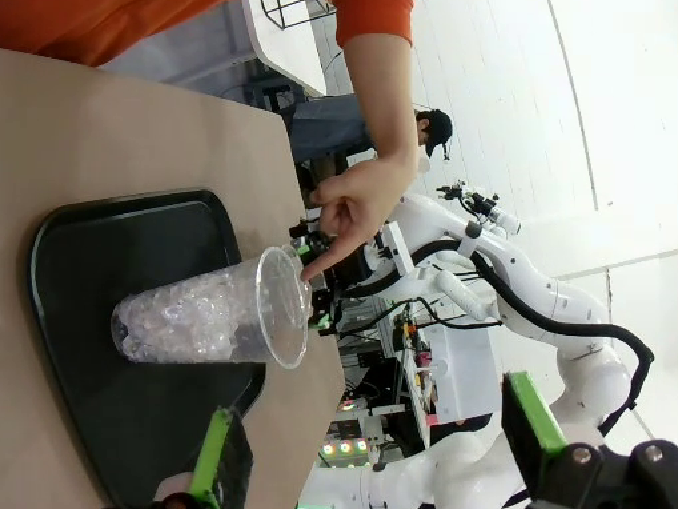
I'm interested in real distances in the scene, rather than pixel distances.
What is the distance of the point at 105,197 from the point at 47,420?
0.200m

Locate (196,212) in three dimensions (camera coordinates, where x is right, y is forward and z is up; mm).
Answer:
(-166, 541, 49)

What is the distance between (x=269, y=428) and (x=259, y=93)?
2.531 meters

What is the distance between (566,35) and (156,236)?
4050 mm

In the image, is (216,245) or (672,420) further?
(672,420)

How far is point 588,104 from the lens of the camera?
3.501m

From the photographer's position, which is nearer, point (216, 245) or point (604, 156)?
point (216, 245)

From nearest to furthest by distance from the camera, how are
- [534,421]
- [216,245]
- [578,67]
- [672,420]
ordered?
[534,421] < [216,245] < [672,420] < [578,67]

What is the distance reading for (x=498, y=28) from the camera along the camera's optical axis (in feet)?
11.722

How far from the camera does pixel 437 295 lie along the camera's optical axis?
2.811 metres

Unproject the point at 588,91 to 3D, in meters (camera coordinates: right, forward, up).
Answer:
(2.056, 3.477, 1.388)

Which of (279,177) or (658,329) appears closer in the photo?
(279,177)

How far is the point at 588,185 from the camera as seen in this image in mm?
3644

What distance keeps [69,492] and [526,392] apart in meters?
0.324

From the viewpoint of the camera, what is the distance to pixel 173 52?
226.7 cm

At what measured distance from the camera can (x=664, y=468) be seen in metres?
0.082

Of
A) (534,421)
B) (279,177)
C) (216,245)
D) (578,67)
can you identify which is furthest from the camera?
(578,67)

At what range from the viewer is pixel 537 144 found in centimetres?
369.9

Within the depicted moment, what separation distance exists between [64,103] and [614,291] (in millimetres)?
4349

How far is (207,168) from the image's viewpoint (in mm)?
586

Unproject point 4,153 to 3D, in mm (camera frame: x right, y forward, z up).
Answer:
(-242, 283, 74)

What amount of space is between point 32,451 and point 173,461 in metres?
0.170

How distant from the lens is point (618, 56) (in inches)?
130.89
